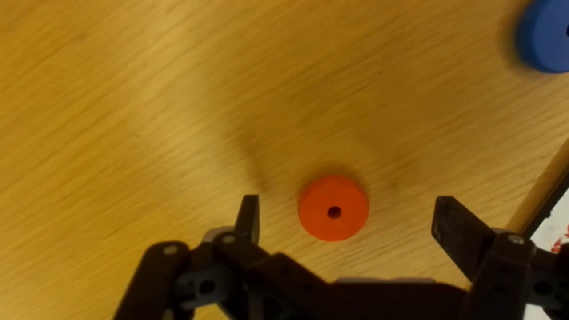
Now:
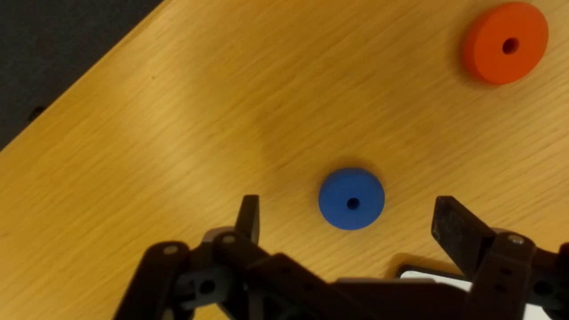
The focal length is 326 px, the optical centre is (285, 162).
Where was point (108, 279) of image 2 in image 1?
[204, 133]
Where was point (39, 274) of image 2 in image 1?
[113, 115]
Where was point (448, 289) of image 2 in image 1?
on the gripper
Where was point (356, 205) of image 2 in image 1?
moved
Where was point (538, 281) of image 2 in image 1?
on the gripper
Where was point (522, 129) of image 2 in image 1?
out of view
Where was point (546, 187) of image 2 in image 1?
out of view
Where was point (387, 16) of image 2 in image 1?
out of view
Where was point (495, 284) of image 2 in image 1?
on the gripper
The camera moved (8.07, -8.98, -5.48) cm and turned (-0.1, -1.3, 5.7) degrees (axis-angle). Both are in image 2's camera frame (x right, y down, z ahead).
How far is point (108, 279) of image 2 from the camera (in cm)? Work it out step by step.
In image 1: (204, 133)
Lens distortion: small
With the camera's turn undone = (204, 133) rotated by (0.1, 1.3, -5.7) degrees = (209, 140)
Shift in y = 140 - 279 = -139 px
Pixels from centre = 140 - 162 = -22 px
Depth = (focal length · move down - pixels from centre · move ahead) / shift = (326 · (-8.98) - (-22) · (-5.48)) / (-139) = (-2927.48 - 120.56) / (-139) = -3048.04 / (-139) = 21.9 cm
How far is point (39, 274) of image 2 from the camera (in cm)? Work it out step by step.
In image 1: (113, 115)
Lens distortion: small
With the camera's turn undone = (113, 115) rotated by (0.1, 1.3, -5.7) degrees = (119, 132)
Shift in y = 132 - 274 = -142 px
Pixels from centre = 132 - 162 = -30 px
Depth = (focal length · move down - pixels from centre · move ahead) / shift = (326 · (-8.98) - (-30) · (-5.48)) / (-142) = (-2927.48 - 164.4) / (-142) = -3091.88 / (-142) = 21.8 cm
